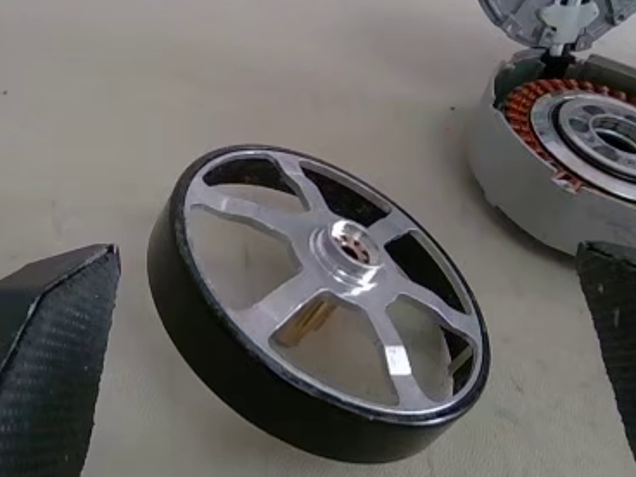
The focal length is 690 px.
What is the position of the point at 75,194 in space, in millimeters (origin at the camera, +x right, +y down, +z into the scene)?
(-68, -12, 186)

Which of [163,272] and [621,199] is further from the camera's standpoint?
[621,199]

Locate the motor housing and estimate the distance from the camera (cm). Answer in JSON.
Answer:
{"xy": [617, 147], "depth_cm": 23.6}

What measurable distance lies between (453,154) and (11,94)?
150 millimetres

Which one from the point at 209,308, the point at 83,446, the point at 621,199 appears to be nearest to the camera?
the point at 83,446

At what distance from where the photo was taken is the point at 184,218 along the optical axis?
0.144 m

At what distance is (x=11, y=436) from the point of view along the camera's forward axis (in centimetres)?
6.5

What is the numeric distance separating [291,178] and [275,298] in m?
0.044

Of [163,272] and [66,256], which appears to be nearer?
[66,256]

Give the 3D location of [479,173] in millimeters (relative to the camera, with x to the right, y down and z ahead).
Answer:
(53, -22, 227)

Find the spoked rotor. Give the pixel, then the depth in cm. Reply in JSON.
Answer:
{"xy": [317, 298], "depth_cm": 14.9}

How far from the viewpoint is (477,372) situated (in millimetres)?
158

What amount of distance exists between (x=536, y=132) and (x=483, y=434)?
10.3cm

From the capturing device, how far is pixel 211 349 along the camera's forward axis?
0.132m

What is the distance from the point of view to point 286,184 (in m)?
0.175

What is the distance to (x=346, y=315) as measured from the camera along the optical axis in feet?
0.599

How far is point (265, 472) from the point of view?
0.489 feet

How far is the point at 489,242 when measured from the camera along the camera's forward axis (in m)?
0.217

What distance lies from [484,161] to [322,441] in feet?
0.401
